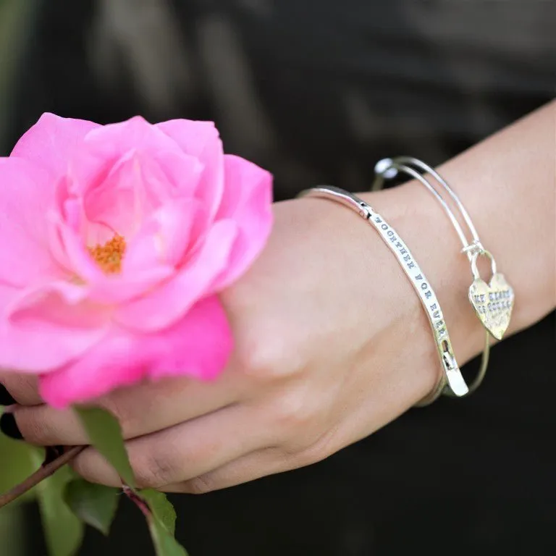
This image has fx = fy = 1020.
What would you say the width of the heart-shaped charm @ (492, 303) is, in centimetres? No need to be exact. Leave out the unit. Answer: 1
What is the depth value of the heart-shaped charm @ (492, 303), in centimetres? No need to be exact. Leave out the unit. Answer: 26
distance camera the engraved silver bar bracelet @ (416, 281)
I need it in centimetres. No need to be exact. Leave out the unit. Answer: 25
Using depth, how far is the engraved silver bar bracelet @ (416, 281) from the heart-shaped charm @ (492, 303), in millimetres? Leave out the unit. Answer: 25
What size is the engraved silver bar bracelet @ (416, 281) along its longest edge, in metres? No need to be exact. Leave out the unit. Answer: 0.06
